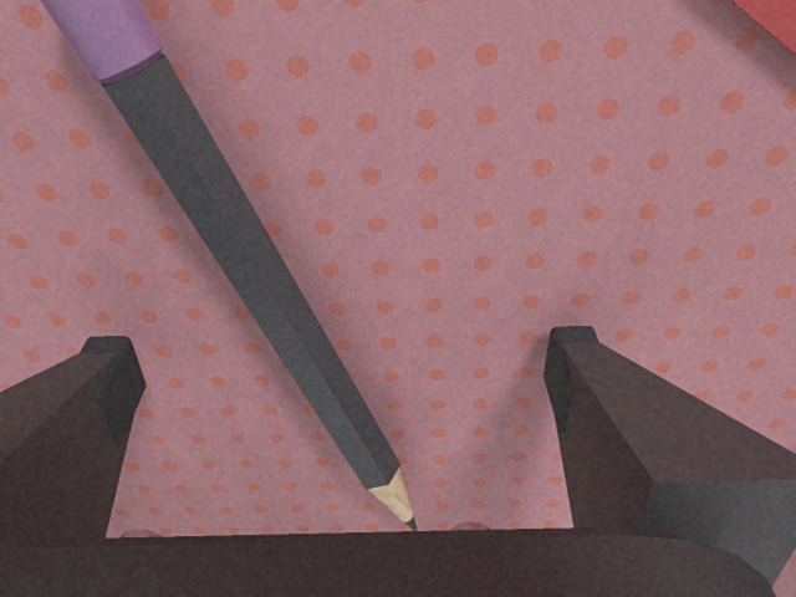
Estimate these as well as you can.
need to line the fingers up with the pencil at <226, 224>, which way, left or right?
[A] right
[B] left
[B] left
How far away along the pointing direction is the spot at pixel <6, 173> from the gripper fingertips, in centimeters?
0.5 centimeters.
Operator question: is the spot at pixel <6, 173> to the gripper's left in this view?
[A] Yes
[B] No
[A] Yes
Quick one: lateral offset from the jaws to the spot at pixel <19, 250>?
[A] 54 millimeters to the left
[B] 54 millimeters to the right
[A] 54 millimeters to the left
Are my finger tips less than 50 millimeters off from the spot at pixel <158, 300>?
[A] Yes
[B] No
[A] Yes
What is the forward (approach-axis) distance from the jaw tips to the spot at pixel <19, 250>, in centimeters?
0.6 centimeters.
